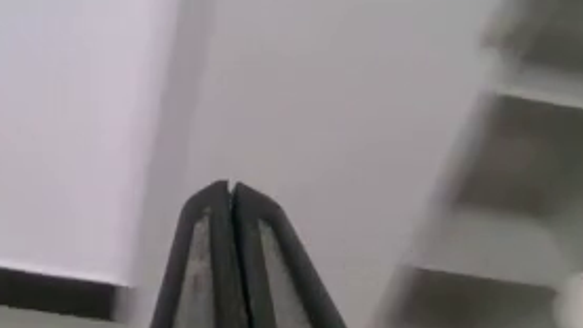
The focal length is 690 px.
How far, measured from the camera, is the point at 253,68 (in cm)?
45.1

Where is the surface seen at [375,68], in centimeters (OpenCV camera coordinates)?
(5.0, -6.0, 46.5)

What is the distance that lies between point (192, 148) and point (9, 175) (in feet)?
1.17

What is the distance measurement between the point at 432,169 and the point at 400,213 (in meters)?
0.04

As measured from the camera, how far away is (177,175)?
48.6cm

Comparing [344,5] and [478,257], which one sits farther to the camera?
[478,257]

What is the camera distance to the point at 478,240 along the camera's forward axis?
2.302 feet

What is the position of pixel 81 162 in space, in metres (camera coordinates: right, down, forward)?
(-0.234, -0.002, 0.736)

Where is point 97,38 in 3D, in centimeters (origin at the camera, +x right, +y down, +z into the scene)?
(-19.2, -12.3, 66.7)

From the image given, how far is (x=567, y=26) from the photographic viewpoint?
74.5 cm

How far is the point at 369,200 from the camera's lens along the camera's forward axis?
1.718 ft

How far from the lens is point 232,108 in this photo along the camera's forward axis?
46.4cm

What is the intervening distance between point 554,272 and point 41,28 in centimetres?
54.9

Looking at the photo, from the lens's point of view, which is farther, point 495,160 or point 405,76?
point 495,160

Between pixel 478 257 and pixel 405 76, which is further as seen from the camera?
pixel 478 257

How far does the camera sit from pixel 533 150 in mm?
783

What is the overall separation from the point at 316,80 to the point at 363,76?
30 millimetres

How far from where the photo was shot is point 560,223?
736 millimetres

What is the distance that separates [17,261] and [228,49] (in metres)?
0.50

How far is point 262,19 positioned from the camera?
1.424 ft

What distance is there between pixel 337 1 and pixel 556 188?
1.356 ft
